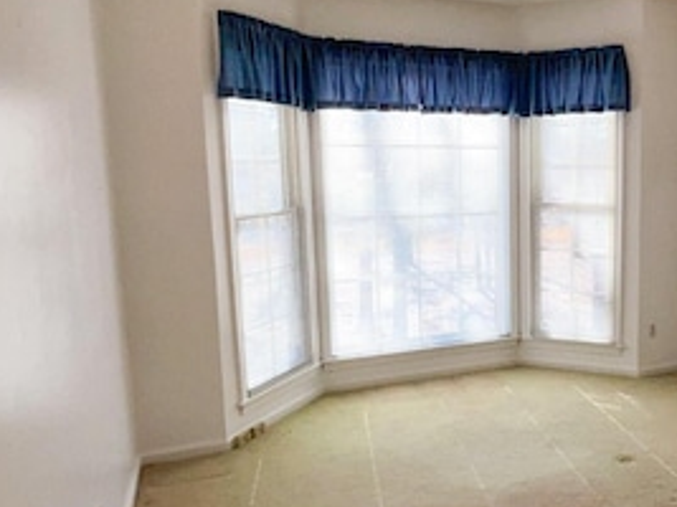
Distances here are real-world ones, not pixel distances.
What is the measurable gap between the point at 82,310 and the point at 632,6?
3.47 metres

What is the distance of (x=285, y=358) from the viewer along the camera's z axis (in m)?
4.06

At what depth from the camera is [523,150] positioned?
430cm

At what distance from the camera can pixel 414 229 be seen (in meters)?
4.27

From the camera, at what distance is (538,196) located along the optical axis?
4.32 metres

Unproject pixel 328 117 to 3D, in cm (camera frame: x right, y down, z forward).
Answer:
(0, -82, 408)

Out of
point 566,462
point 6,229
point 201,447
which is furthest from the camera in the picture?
point 201,447

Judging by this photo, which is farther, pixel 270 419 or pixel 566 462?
pixel 270 419

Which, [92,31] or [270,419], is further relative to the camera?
[270,419]

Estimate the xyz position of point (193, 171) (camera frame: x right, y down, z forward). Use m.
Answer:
(-0.62, -0.40, 3.43)

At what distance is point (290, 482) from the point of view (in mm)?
3200

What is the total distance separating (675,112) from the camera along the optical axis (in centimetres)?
387

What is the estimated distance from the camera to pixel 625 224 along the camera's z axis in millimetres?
4001

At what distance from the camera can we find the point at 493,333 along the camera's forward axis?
448 centimetres

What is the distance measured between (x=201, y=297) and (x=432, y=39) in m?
2.12

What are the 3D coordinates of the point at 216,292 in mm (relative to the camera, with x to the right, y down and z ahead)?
(-540, 197, 3540)

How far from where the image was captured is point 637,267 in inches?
156

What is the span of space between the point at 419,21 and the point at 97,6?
1808 millimetres

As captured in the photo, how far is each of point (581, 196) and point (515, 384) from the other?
4.43ft

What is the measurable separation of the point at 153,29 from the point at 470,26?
1934mm

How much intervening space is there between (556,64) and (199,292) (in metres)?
2.56

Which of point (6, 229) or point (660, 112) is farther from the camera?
point (660, 112)

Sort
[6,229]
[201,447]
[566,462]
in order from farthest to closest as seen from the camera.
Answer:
[201,447]
[566,462]
[6,229]
